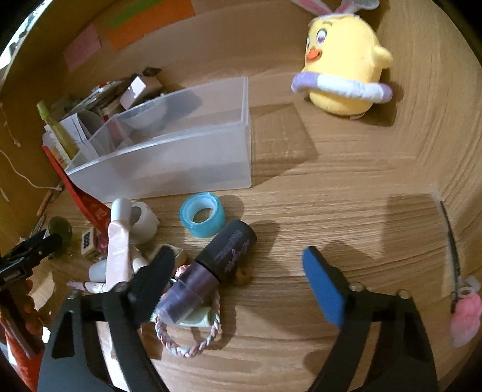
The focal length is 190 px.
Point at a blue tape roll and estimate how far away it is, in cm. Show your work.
Position in the image: (211, 226)
Edge pixels: (183, 224), (222, 207)
Size in the image = √((222 − 183)² + (224 − 207)²) = 43 px
Physical size ≈ 3.7 cm
Distance = focal length × physical size / size in the image = 190 × 3.7 / 43 = 16.3 cm
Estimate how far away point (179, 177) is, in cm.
17.9
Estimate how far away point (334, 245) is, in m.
0.132
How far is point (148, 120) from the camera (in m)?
0.281
